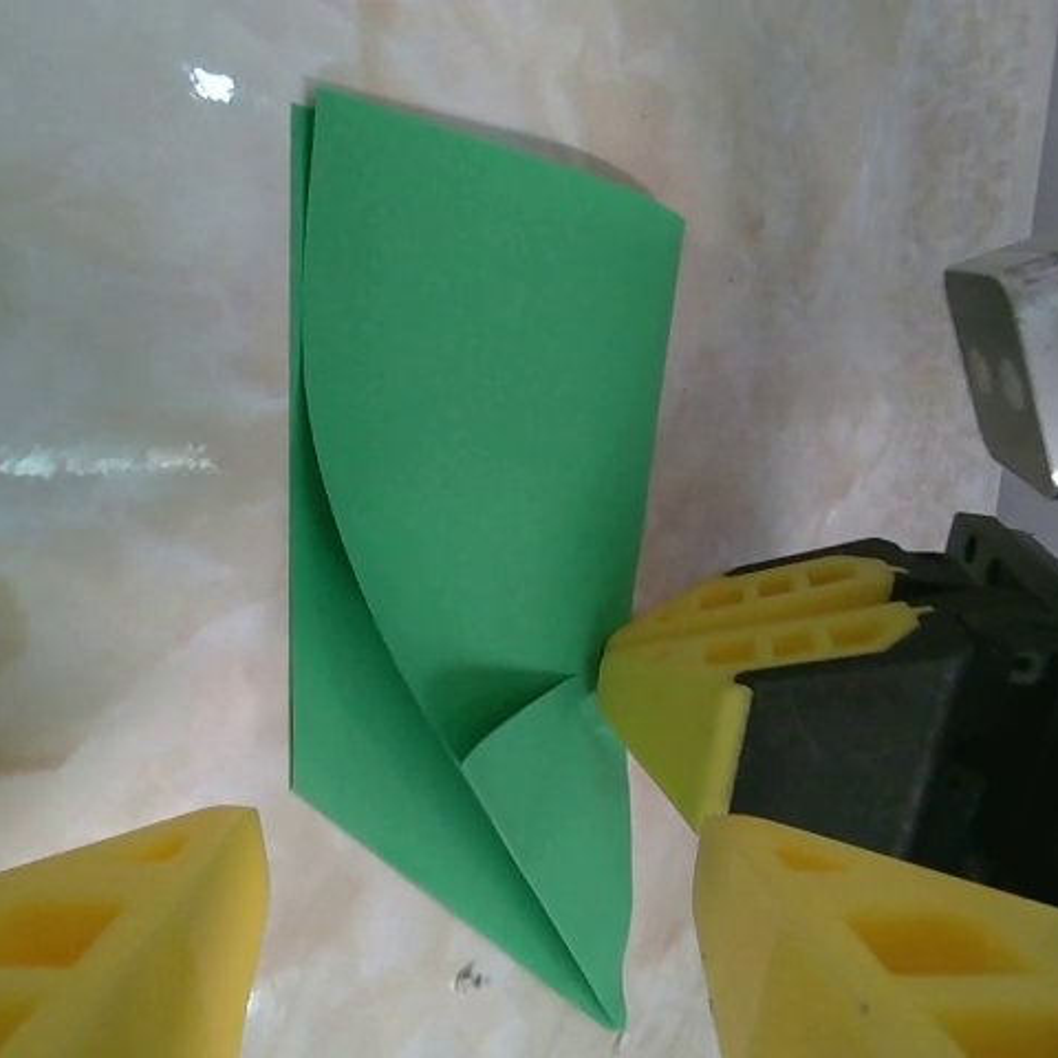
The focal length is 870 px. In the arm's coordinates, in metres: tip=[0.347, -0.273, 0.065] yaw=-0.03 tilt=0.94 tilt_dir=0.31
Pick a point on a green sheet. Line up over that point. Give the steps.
Green sheet: pixel (486, 287)
Where the gripper would land: (227, 744)
Error right in the image: about 0.054 m
Error up in the image: about 0.066 m
Image right, in the arm's axes = (cos(yaw), sin(yaw)) = (cos(-0.03), sin(-0.03)) = (1.000, -0.030)
Image up, in the arm's axes = (-sin(yaw), cos(yaw)) = (0.030, 1.000)
Move = error right * image right + error up * image up = 0.054 * (1.000, -0.030) + 0.066 * (0.030, 1.000) = (0.056, 0.064) m
Target = tip + move = (0.347, -0.273) + (0.056, 0.064) = (0.403, -0.209) m
Length of the move = sqrt(0.056^2 + 0.064^2) = 0.085 m
Lined up to begin with (within 0.02 m)? 0.085 >= 0.02, so no
